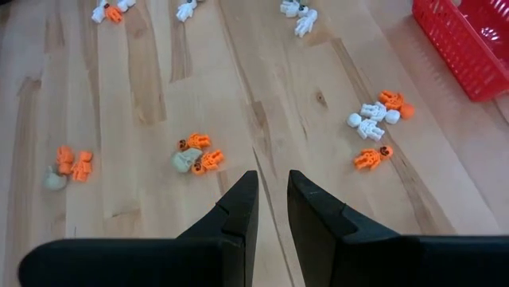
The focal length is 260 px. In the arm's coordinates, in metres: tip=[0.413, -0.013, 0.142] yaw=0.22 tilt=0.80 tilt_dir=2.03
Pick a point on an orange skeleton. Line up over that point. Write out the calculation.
Orange skeleton: at (207, 163)
Spot straight below the gripper: (300, 223)
Error right in the picture ≈ -0.088 m
Error up in the picture ≈ 0.057 m
Picture right, in the arm's axes = (cos(yaw), sin(yaw)) = (cos(0.22), sin(0.22)) = (0.976, 0.218)
Picture up, in the arm's axes = (-sin(yaw), cos(yaw)) = (-0.218, 0.976)
Move = error right × picture right + error up × picture up = -0.088 × (0.976, 0.218) + 0.057 × (-0.218, 0.976) = (-0.098, 0.036) m
Target = tip + move = (0.413, -0.013) + (-0.098, 0.036) = (0.315, 0.023) m
Length of the move = √((-0.098)² + 0.036²) = 0.104 m
Already lined up (within 0.02 m)? 0.104 ≥ 0.02, so no
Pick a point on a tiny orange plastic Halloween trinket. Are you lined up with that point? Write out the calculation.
Tiny orange plastic Halloween trinket: at (371, 155)
Spot straight below the gripper: (300, 223)
Error right in the picture ≈ 0.069 m
Error up in the picture ≈ 0.056 m
Picture right, in the arm's axes = (cos(yaw), sin(yaw)) = (cos(0.22), sin(0.22)) = (0.976, 0.218)
Picture up, in the arm's axes = (-sin(yaw), cos(yaw)) = (-0.218, 0.976)
Move = error right × picture right + error up × picture up = 0.069 × (0.976, 0.218) + 0.056 × (-0.218, 0.976) = (0.055, 0.070) m
Target = tip + move = (0.413, -0.013) + (0.055, 0.070) = (0.468, 0.057) m
Length of the move = √(0.055² + 0.070²) = 0.089 m
Lined up (within 0.02 m)? 0.089 ≥ 0.02, so no
